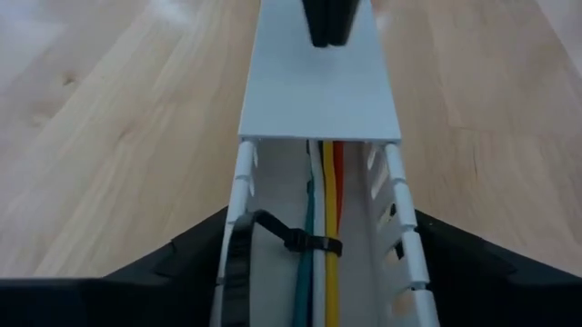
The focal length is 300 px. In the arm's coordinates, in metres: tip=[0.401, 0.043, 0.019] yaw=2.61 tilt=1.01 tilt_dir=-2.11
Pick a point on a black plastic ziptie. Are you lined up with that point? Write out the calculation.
Black plastic ziptie: pixel (305, 241)
Spot straight below the gripper: (320, 219)
Gap right in the image ~ -0.006 m
Gap up in the image ~ -0.008 m
Image right, in the arm's axes = (cos(yaw), sin(yaw)) = (cos(2.61), sin(2.61)) = (-0.862, 0.507)
Image up, in the arm's axes = (-sin(yaw), cos(yaw)) = (-0.507, -0.862)
Move = gap right * image right + gap up * image up = -0.006 * (-0.862, 0.507) + (-0.008) * (-0.507, -0.862) = (0.009, 0.004) m
New position = tip + move = (0.401, 0.043) + (0.009, 0.004) = (0.410, 0.047) m
Distance to move = sqrt(0.009**2 + 0.004**2) = 0.010 m
Lined up (within 0.02 m)? 0.010 < 0.02, so yes
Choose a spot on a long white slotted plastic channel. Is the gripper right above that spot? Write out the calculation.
Long white slotted plastic channel: pixel (396, 201)
Spot straight below the gripper: (320, 219)
Gap right in the image ~ 0.021 m
Gap up in the image ~ -0.006 m (as if seen from straight overhead; perspective puts the point's pixel above the landing spot)
Image right, in the arm's axes = (cos(yaw), sin(yaw)) = (cos(2.61), sin(2.61)) = (-0.862, 0.507)
Image up, in the arm's axes = (-sin(yaw), cos(yaw)) = (-0.507, -0.862)
Move = gap right * image right + gap up * image up = 0.021 * (-0.862, 0.507) + (-0.006) * (-0.507, -0.862) = (-0.015, 0.016) m
New position = tip + move = (0.401, 0.043) + (-0.015, 0.016) = (0.386, 0.059) m
Distance to move = sqrt((-0.015)**2 + 0.016**2) = 0.022 m
Lined up (within 0.02 m)? 0.022 >= 0.02, so no
